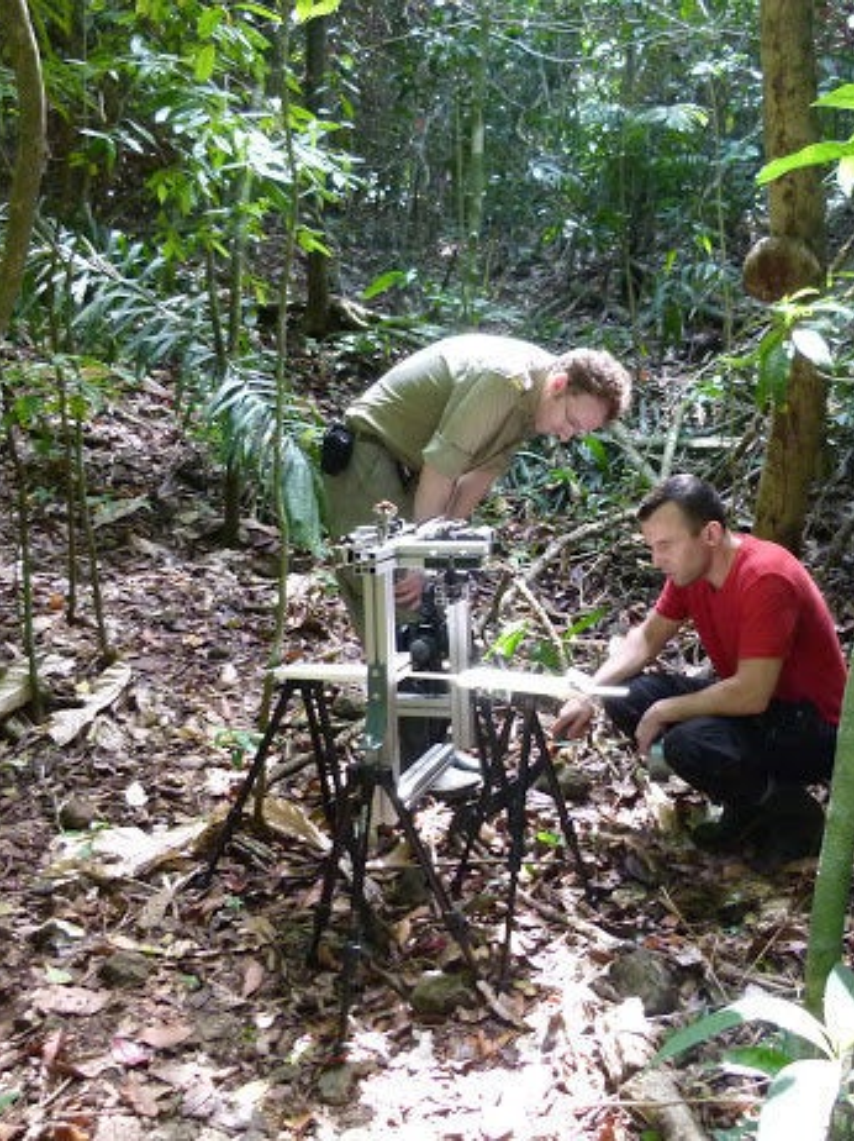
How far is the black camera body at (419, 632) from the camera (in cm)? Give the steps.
Endpoints: (429, 582), (435, 671)
True size ≈ 25.0 cm
Apparent size = √((435 − 429)² + (671 − 582)²) = 89 px
Focal length ≈ 1180 px
Distance from the camera = focal length × true size ÷ apparent size = 1180 × 25.0 ÷ 89 = 331.5 cm
